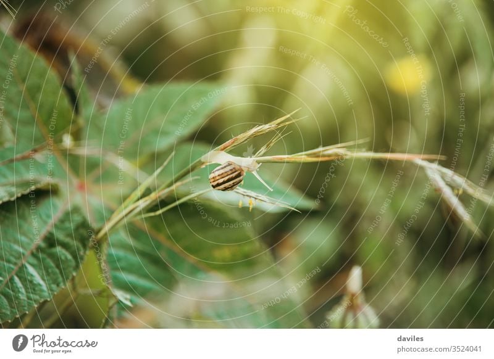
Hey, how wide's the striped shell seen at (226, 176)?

1.4 centimeters.

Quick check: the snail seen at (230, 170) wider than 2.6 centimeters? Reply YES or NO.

NO.

